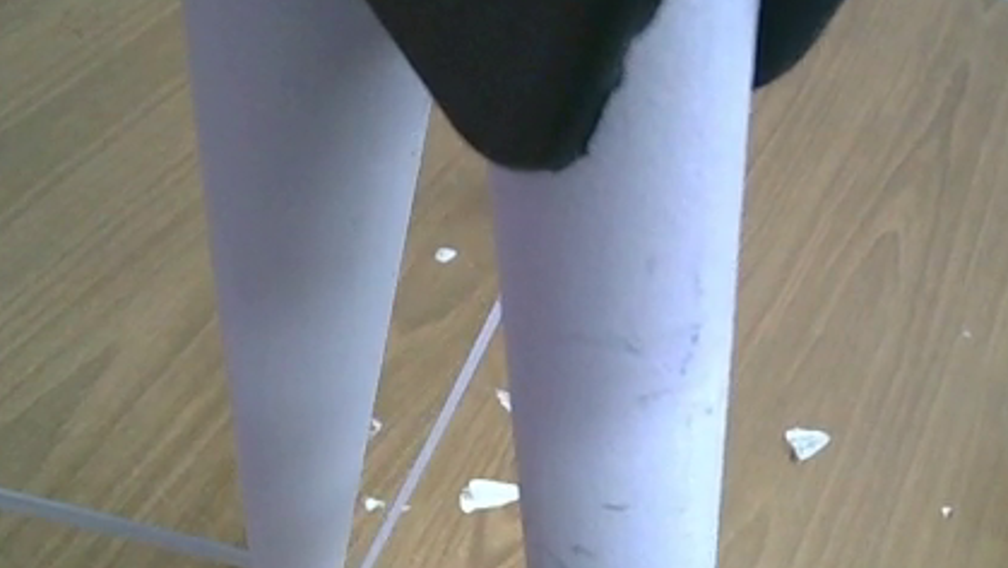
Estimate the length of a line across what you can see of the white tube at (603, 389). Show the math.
Physical span ~ 1.4 cm
Edges: (512, 383), (728, 399)
Span in the image = sqrt((728 - 512)**2 + (399 - 383)**2) = 217 px
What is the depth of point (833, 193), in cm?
41.8
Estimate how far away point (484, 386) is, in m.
0.323
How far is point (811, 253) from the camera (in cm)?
39.7
